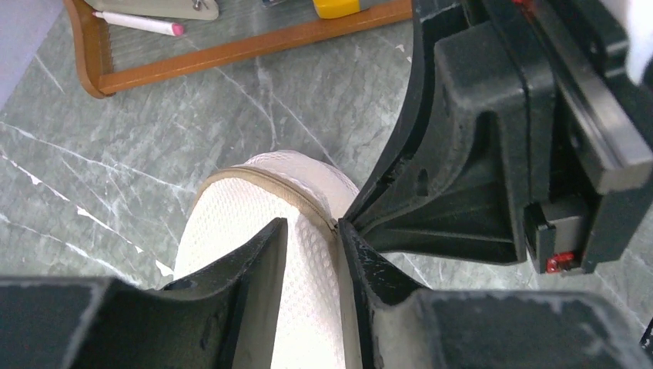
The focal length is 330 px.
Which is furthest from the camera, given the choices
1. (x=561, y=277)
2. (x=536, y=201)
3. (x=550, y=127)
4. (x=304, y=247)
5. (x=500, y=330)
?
(x=561, y=277)

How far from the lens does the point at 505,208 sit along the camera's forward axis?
0.348 feet

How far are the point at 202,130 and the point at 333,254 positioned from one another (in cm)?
26.6

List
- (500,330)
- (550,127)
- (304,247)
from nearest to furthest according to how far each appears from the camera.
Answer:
(500,330), (550,127), (304,247)

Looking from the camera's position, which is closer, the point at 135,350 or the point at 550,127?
the point at 135,350

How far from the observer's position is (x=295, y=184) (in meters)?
0.17

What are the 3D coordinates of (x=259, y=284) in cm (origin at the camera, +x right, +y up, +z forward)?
(-1.8, -2.6, 8.9)

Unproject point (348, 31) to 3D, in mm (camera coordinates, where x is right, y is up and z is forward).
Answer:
(23, 155, 329)

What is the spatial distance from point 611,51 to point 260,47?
1.064 feet

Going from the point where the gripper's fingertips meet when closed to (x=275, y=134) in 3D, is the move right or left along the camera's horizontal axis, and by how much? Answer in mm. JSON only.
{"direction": "left", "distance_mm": 47}

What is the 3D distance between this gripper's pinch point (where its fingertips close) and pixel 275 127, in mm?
222

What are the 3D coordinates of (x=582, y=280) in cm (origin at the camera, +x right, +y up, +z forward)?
(23.4, -8.5, 30.0)

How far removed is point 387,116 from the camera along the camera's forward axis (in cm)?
33.7

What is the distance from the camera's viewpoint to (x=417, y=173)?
0.10 m

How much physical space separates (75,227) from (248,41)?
28.3 centimetres

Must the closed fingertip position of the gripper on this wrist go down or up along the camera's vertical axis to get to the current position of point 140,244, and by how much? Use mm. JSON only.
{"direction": "down", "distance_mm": 46}

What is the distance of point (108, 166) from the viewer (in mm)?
373

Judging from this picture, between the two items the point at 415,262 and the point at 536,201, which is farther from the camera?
the point at 415,262

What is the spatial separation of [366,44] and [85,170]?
343 mm

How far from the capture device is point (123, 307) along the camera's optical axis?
1.36 inches

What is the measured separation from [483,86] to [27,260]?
496 mm

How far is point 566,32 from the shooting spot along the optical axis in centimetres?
6.5

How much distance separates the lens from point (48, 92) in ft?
1.28

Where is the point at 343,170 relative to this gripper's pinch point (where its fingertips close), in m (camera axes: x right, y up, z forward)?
(0.025, 0.034, 0.188)

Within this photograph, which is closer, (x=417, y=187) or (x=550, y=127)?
(x=550, y=127)

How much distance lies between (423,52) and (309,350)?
124 mm

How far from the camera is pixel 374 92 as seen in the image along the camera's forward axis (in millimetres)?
341
